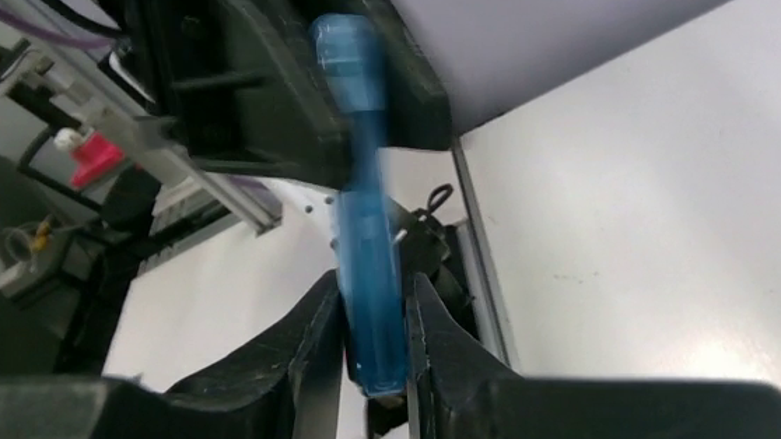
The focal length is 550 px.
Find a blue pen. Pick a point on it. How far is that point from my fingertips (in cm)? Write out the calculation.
Where the fingertips would meet: at (375, 283), depth ≈ 14.9 cm
Blue pen: at (361, 231), depth ≈ 12.1 cm
Ahead = object depth − fingertip depth = 12.1 − 14.9 = -2.8 cm
Right of the fingertips ≈ -0.2 cm
Down from the fingertips ≈ -1.5 cm
Distance = √(ahead² + right² + down²) = √((-2.8)² + (-0.2)² + (-1.5)²) = 3.2 cm
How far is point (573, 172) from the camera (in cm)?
57.8
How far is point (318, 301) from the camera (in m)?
0.115
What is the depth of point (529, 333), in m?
0.494
